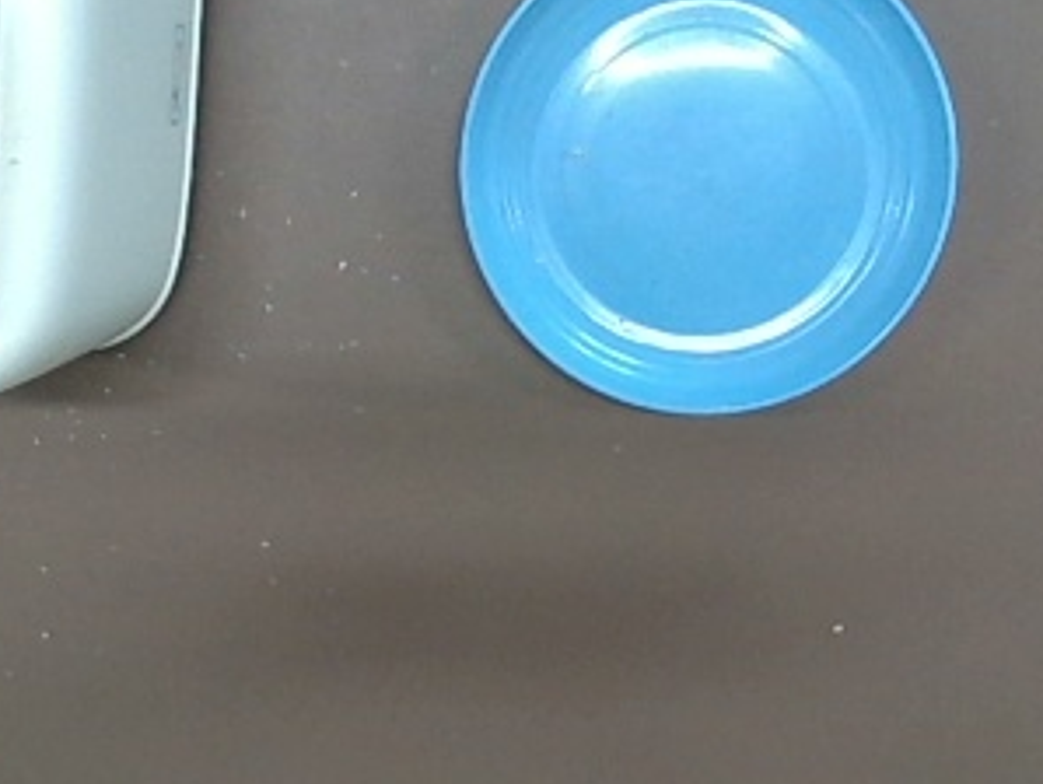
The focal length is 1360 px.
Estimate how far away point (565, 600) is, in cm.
60.0
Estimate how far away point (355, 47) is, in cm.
55.5
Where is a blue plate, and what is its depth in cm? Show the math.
Pixel: (705, 138)
Opposite edges: (463, 164), (957, 164)
Span in the image = 957 − 463 = 494 px
Physical span ≈ 19.6 cm
Depth = focal length × physical span / span in the image = 1360 × 19.6 / 494 = 54.0 cm
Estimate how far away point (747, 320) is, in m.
0.57
